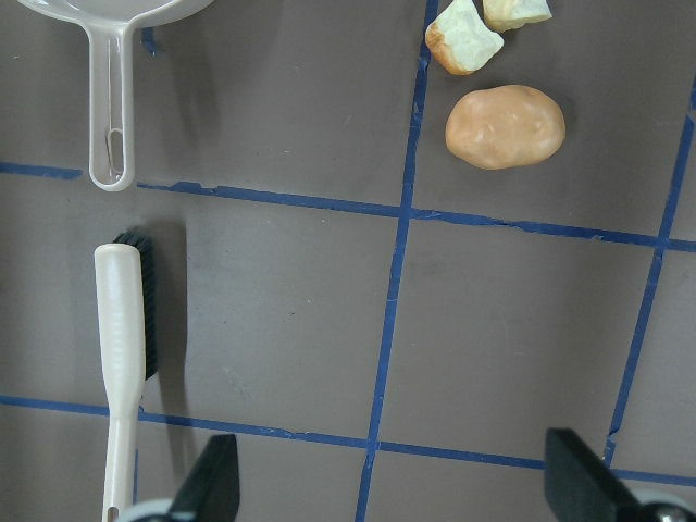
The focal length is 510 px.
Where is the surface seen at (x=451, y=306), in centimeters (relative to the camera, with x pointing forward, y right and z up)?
(48.2, 9.7, -4.3)

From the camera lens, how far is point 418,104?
44.5 cm

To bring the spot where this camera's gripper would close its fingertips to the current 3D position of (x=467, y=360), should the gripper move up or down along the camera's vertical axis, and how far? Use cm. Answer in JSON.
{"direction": "down", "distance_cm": 3.9}

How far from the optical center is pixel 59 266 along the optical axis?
19.25 inches

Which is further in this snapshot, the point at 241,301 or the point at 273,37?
the point at 241,301

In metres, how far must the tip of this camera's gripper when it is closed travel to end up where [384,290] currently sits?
0.32

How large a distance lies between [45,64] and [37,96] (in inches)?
1.14

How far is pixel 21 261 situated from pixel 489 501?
0.53m

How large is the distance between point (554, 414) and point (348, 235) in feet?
0.89

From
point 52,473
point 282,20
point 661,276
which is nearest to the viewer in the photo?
point 282,20

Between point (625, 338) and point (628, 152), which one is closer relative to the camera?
point (628, 152)

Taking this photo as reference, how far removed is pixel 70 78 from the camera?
17.82 inches

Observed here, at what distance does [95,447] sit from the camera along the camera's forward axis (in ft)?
1.73

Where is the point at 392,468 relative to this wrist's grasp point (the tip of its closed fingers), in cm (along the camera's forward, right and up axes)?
(36.0, 3.1, -15.5)

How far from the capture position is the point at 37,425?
525 mm

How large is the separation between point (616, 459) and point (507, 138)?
0.35 metres

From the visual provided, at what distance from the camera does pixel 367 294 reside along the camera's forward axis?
48.2 cm

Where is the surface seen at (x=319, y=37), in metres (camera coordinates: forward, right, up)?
(0.437, -0.027, 0.193)

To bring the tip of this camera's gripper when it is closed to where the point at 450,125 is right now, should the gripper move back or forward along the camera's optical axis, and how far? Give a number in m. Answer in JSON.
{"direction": "forward", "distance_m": 0.255}

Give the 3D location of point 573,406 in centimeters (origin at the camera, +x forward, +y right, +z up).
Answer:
(49.8, 22.0, -14.3)

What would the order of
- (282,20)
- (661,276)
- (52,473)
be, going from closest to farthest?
(282,20) → (661,276) → (52,473)

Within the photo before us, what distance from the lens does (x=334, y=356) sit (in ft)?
1.63

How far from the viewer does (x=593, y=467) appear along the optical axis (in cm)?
12.0

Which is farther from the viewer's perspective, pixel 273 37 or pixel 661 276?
pixel 661 276

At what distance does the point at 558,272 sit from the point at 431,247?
0.12 meters

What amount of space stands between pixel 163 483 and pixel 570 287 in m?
0.46

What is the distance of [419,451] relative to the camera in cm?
51.5
